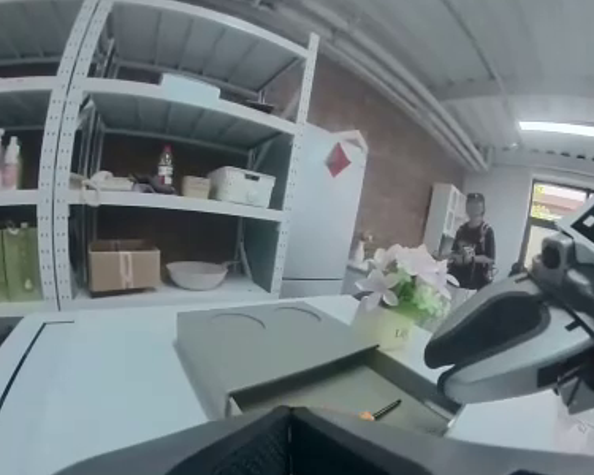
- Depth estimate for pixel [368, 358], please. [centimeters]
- 31.3 centimeters
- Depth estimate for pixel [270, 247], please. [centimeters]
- 124.4 centimeters
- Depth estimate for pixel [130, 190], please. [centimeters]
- 84.7 centimeters
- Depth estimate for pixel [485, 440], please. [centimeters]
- 17.5 centimeters
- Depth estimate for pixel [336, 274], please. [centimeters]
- 153.5 centimeters
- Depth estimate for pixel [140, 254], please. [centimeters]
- 84.2 centimeters
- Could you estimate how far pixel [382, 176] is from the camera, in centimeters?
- 258.0 centimeters
